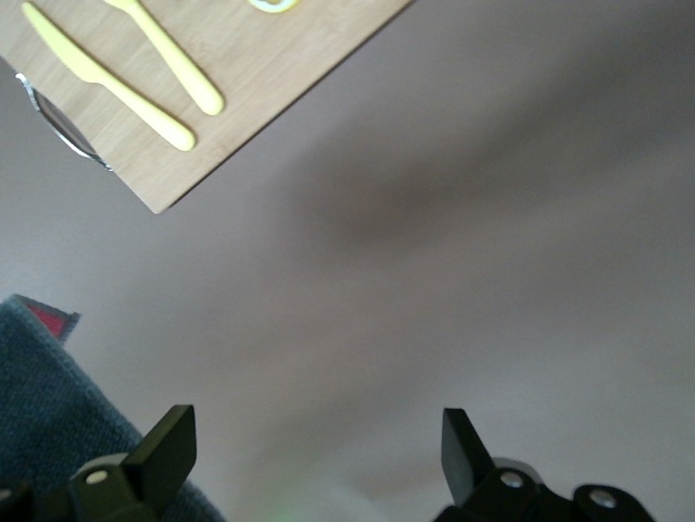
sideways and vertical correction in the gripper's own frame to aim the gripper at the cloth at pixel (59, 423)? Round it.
left by 13 cm; down by 2 cm

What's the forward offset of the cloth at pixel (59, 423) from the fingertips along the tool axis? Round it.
about 3 cm

